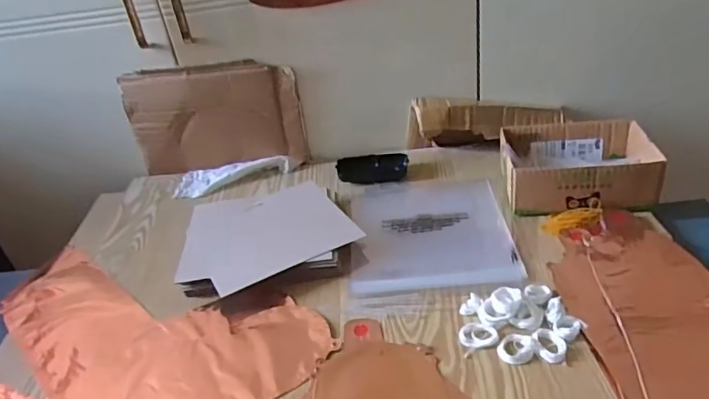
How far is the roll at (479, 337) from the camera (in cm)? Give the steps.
Endpoints: (458, 337), (498, 334)
Actual size ≈ 4.1 cm
Size in the image = √((498 - 458)² + (337 - 334)²) = 40 px
Focal length ≈ 530 px
Depth = focal length × actual size / size in the image = 530 × 4.1 / 40 = 54.3 cm
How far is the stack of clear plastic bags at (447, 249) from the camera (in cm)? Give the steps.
Endpoints: (349, 274), (527, 274)
Actual size ≈ 23.1 cm
Size in the image = 527 - 349 = 178 px
Depth = focal length × actual size / size in the image = 530 × 23.1 / 178 = 68.8 cm
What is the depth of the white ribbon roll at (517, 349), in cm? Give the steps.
Endpoints: (496, 349), (534, 349)
Actual size ≈ 3.7 cm
Size in the image = 534 - 496 = 38 px
Depth = focal length × actual size / size in the image = 530 × 3.7 / 38 = 51.6 cm
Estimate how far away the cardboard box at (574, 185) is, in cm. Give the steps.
Endpoints: (502, 171), (666, 161)
Actual size ≈ 22.1 cm
Size in the image = √((666 - 502)² + (171 - 161)²) = 164 px
Depth = focal length × actual size / size in the image = 530 × 22.1 / 164 = 71.4 cm
